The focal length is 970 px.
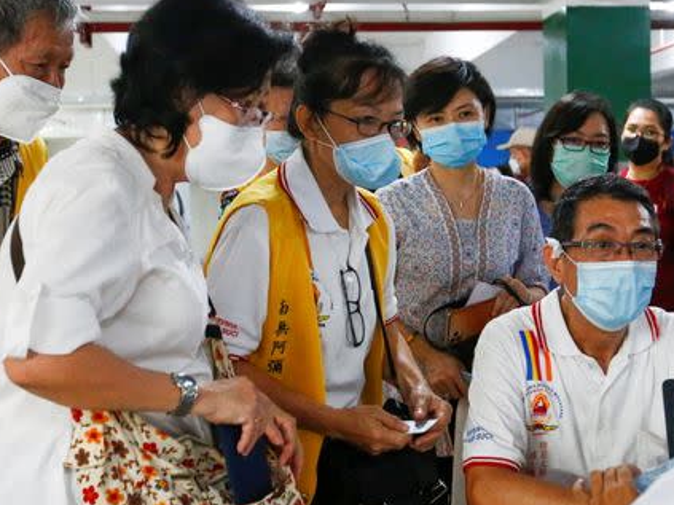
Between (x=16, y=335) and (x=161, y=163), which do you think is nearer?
(x=16, y=335)

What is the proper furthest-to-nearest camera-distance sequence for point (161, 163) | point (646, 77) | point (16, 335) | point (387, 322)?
point (646, 77), point (387, 322), point (161, 163), point (16, 335)

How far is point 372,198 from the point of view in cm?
228

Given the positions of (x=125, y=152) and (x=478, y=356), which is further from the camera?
(x=478, y=356)

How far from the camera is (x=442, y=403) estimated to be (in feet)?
6.70

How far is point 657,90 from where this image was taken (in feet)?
44.6

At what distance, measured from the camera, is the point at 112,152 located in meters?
1.39

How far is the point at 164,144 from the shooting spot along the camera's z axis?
1484 millimetres

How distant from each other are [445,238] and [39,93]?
1245 millimetres

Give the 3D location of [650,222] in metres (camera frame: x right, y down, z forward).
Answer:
(0.67, -0.06, 2.05)

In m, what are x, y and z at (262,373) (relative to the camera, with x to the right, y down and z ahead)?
(-0.14, 0.23, 1.86)

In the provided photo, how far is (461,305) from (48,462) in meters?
1.46

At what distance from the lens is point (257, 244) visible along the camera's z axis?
1894mm

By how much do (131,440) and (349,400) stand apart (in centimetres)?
80

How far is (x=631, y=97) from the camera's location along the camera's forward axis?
6654 millimetres

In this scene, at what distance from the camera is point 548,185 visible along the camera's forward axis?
3150 mm

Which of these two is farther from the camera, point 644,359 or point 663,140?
point 663,140

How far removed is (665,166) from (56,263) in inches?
115

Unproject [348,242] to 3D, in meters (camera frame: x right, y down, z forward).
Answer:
(0.02, -0.02, 2.09)

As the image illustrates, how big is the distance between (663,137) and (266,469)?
8.93ft

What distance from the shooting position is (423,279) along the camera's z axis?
8.63 ft

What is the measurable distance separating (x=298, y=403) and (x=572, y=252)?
673mm

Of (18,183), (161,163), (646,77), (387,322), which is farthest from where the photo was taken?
(646,77)
